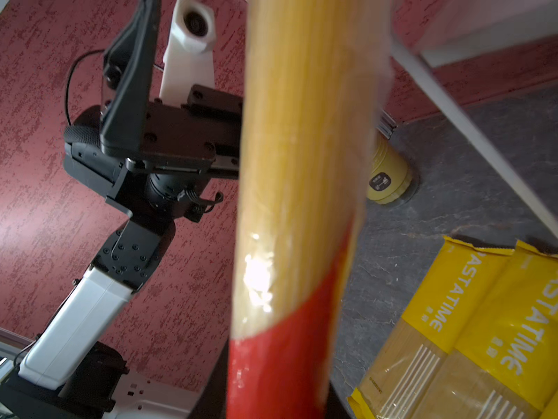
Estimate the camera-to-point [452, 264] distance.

14.7in

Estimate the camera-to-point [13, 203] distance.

20.1in

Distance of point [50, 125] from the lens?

20.3in

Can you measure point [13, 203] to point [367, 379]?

32.2in

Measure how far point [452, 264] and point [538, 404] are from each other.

6.3in

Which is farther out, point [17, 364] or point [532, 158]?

Point [532, 158]

